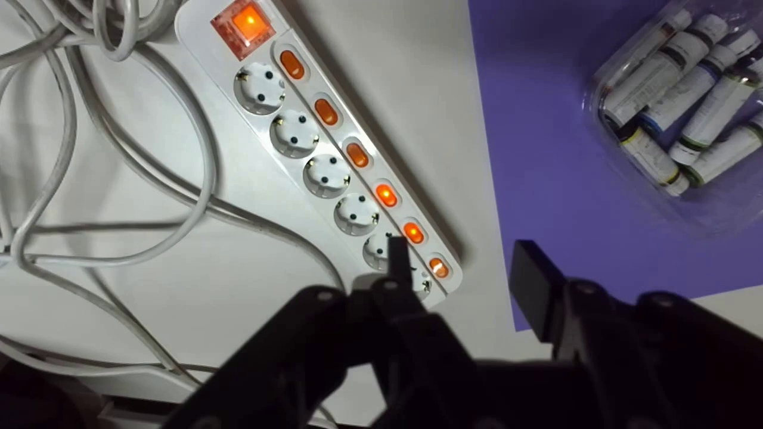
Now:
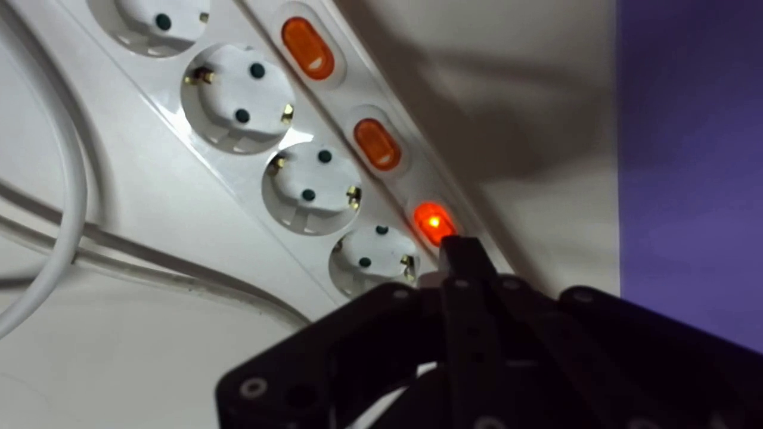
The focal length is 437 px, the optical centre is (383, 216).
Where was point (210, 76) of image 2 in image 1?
[280, 121]
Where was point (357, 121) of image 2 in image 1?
[348, 143]
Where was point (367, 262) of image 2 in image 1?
[354, 216]
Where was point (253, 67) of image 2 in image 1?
[300, 117]
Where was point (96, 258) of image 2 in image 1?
[214, 211]
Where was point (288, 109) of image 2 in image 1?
[316, 137]
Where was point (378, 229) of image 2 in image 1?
[360, 198]
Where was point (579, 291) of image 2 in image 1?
on the gripper
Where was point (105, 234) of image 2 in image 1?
[218, 200]
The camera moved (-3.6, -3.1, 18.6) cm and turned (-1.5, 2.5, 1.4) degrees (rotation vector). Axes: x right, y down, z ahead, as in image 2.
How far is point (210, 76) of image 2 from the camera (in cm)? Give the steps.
In image 1: (280, 121)
Lens distortion: small
With the camera's turn undone = (280, 121) rotated by (1.5, -2.5, -1.4) degrees = (256, 111)
Shift in x = 256 - 210 = 46 px
Pixels from centre = 256 - 383 = -127 px
Depth = (focal length * move right - pixels from centre * move ahead) / shift = (437 * (-3.6) - (-127) * 18.6) / 46 = (-1573.2 - (-2362.2)) / 46 = 789 / 46 = 17.2 cm
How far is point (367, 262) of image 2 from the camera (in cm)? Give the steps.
In image 1: (354, 216)
Lens distortion: small
With the camera's turn undone = (354, 216) rotated by (1.5, -2.5, -1.4) degrees = (335, 205)
Shift in y = 205 - 262 = -57 px
Pixels from centre = 205 - 216 = -11 px
Depth = (focal length * move down - pixels from centre * move ahead) / shift = (437 * (-3.1) - (-11) * 18.6) / (-57) = (-1354.7 - (-204.6)) / (-57) = -1150.1 / (-57) = 20.2 cm
